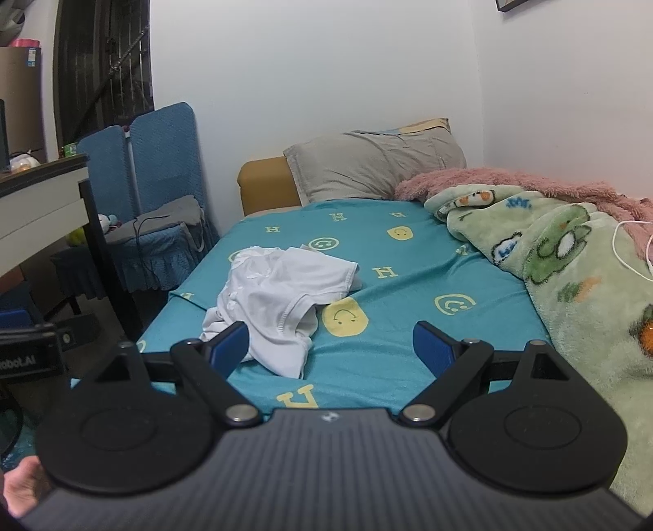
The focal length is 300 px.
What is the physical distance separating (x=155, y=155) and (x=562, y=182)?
5.042 feet

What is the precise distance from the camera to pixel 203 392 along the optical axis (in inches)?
2.46

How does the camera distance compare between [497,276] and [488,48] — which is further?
[488,48]

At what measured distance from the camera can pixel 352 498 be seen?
35mm

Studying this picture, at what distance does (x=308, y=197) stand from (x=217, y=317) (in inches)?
28.65

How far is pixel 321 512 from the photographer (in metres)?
0.032

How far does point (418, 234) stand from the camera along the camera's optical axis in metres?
0.763

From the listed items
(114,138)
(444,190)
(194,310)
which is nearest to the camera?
(194,310)

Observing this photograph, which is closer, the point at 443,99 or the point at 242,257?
the point at 242,257

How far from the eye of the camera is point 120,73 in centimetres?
114.1

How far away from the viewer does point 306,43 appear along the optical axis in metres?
1.069

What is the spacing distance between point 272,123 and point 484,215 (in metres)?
0.953

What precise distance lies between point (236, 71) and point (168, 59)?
0.382 meters

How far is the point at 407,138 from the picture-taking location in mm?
1084

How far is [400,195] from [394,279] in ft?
1.935

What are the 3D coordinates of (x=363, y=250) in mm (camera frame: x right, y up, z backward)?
(71, 4, -693)

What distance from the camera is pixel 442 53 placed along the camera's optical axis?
1067mm

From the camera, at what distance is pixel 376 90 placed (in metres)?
1.146

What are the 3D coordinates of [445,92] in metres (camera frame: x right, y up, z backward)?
(0.501, 0.702, -1.138)

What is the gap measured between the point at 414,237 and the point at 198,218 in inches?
32.14

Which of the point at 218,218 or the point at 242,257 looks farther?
the point at 218,218

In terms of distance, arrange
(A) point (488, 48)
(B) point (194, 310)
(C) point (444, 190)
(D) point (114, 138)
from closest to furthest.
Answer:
1. (B) point (194, 310)
2. (C) point (444, 190)
3. (A) point (488, 48)
4. (D) point (114, 138)

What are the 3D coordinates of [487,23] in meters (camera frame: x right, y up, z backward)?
(0.646, 0.950, -0.870)
